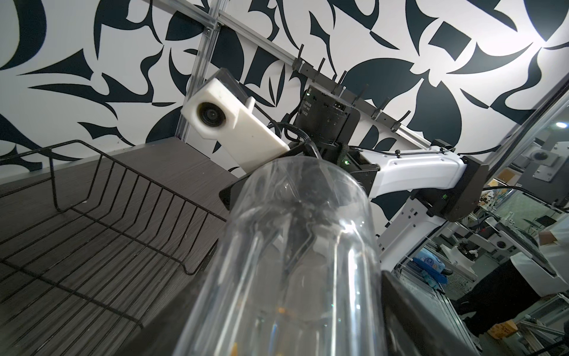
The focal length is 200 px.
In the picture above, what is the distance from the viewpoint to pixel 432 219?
1.244ft

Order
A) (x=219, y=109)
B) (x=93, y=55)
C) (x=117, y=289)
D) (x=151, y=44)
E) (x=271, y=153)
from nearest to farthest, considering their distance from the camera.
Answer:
(x=219, y=109) < (x=271, y=153) < (x=117, y=289) < (x=93, y=55) < (x=151, y=44)

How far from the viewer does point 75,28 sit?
395 millimetres

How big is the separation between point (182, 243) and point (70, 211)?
0.213 meters

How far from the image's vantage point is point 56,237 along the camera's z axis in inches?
13.72

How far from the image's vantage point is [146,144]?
2.298 ft

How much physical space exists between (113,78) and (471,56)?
38.94 inches

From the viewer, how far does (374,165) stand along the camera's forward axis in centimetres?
28.5

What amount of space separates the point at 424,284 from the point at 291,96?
89.8 cm

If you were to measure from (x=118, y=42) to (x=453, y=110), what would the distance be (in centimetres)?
94.6

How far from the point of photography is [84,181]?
458 millimetres

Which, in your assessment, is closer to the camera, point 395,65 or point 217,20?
point 395,65

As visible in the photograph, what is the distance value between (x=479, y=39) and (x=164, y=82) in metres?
0.962

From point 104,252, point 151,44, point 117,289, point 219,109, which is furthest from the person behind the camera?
point 151,44

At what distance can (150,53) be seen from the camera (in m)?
0.562

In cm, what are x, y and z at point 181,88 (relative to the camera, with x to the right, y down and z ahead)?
(-40.9, -28.4, 73.6)

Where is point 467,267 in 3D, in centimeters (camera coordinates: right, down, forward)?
(98.4, 51.2, 111.2)

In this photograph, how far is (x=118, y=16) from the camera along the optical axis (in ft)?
1.473

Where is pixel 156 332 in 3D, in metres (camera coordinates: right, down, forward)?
(-0.041, 0.046, 0.060)

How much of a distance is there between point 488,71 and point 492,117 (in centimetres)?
12.8

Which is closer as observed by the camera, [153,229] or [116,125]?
[153,229]

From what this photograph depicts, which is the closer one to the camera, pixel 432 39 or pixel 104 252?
pixel 104 252

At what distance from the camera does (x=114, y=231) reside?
15.90 inches
